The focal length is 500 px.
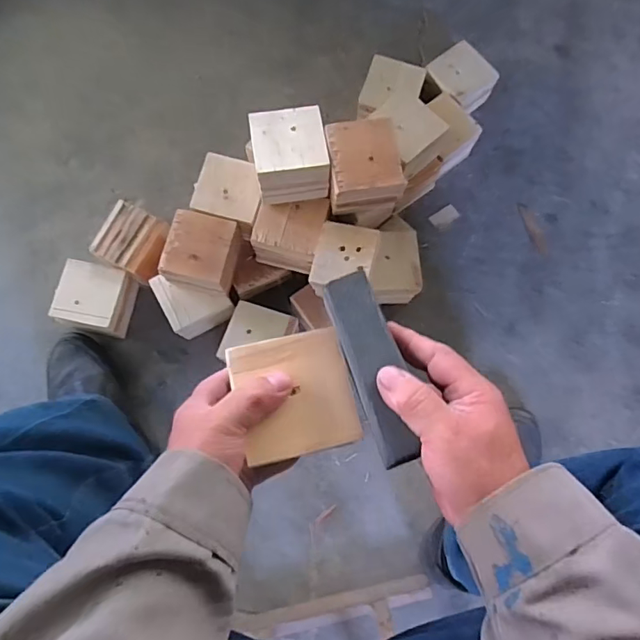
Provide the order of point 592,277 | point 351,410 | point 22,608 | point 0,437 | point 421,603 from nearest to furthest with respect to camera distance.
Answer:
point 22,608, point 351,410, point 0,437, point 421,603, point 592,277

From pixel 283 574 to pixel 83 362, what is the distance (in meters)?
0.43

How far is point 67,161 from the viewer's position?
0.91 metres

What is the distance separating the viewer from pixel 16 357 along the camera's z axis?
809 millimetres

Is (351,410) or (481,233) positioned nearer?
(351,410)

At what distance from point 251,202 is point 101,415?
34.6 cm

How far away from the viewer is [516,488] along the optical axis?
31.2 cm

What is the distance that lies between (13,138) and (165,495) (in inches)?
34.55

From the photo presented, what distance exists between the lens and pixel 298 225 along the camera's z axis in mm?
681

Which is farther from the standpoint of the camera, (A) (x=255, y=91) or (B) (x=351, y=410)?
(A) (x=255, y=91)

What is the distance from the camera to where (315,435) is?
372mm

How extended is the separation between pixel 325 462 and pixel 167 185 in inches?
21.30

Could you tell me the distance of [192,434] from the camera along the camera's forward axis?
35.9 centimetres

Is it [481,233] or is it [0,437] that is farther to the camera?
[481,233]

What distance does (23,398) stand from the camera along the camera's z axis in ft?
2.60

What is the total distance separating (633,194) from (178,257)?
0.76 metres

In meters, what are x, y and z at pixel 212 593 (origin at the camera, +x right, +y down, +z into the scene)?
(-0.072, 0.183, 0.334)

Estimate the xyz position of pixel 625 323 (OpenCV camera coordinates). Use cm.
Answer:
(49.4, 0.5, 81.1)

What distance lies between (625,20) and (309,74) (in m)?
0.60

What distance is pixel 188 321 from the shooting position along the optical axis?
745 millimetres

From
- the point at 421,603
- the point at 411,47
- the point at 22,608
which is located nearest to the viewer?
the point at 22,608

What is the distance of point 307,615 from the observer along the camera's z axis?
0.69 metres

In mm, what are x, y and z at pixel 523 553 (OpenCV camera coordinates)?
(121, 139, 298)
